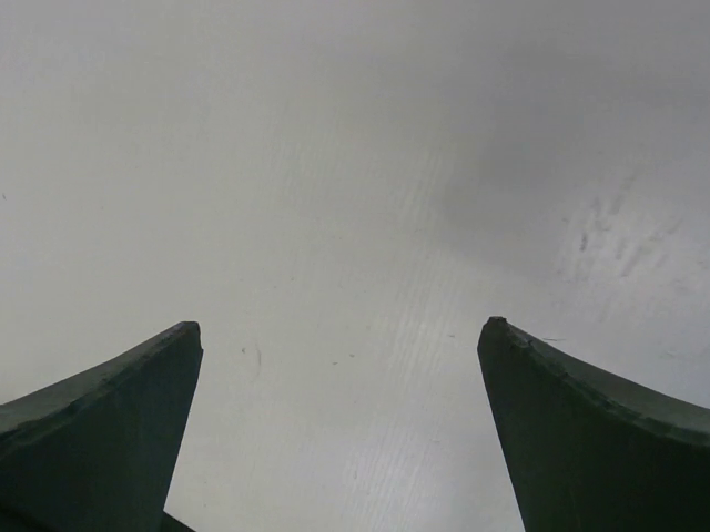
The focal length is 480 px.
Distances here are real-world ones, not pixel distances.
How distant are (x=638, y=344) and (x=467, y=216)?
13.2 centimetres

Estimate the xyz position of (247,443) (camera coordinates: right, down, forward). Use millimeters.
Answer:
(-99, 163, 434)

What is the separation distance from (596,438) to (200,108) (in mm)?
355

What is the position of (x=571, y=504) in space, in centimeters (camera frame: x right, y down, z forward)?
(4.1, 4.5, 9.0)

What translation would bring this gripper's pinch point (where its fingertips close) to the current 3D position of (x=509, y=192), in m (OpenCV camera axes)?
(0.103, -0.065, 0.153)

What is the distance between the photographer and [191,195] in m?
0.384

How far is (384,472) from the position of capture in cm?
38.9

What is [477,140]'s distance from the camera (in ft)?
0.989

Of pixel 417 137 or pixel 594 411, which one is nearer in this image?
pixel 594 411

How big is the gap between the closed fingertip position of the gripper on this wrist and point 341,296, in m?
0.212

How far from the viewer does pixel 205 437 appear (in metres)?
0.450

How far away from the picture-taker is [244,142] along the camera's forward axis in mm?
355

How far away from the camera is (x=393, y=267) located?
342 mm

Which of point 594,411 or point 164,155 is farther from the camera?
point 164,155

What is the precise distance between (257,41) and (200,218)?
0.470 feet

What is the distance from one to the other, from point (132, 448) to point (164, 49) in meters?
0.346

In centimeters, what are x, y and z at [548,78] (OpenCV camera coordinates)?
(11.2, -11.0, 28.0)

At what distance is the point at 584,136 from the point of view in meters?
0.281

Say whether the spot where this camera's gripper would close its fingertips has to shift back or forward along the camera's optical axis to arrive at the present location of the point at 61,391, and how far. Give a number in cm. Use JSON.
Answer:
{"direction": "back", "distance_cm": 6.3}

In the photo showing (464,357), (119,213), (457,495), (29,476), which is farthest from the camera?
(119,213)

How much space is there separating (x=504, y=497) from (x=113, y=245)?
38.8cm

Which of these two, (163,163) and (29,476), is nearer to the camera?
(29,476)

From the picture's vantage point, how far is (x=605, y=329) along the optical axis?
0.303 metres

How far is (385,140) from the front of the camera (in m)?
0.321

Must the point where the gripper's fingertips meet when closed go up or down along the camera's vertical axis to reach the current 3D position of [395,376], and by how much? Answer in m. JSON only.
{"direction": "down", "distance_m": 0.066}

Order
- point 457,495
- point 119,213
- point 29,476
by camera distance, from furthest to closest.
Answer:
point 119,213 > point 457,495 > point 29,476

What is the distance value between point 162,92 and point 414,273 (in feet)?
0.787
